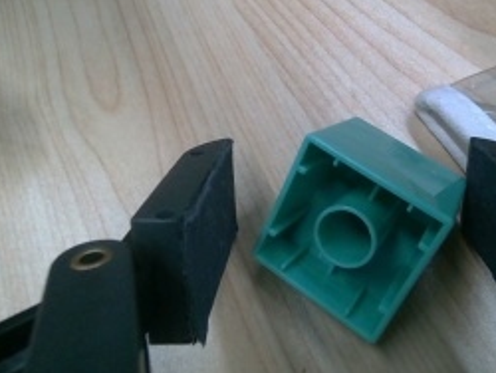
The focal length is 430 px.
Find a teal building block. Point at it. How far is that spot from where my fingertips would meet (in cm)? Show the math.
Where the fingertips would meet: pixel (348, 164), depth ≈ 11.2 cm
Teal building block: pixel (360, 223), depth ≈ 9.1 cm
Forward = object depth − fingertip depth = 9.1 − 11.2 = -2.1 cm
Right of the fingertips ≈ 0.1 cm
Down from the fingertips ≈ 1.1 cm
Straight-line distance = √(forward² + right² + down²) = √((-2.1)² + 0.1² + 1.1²) = 2.4 cm
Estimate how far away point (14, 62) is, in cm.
13.1
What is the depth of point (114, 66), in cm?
13.1
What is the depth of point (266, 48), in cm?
13.6
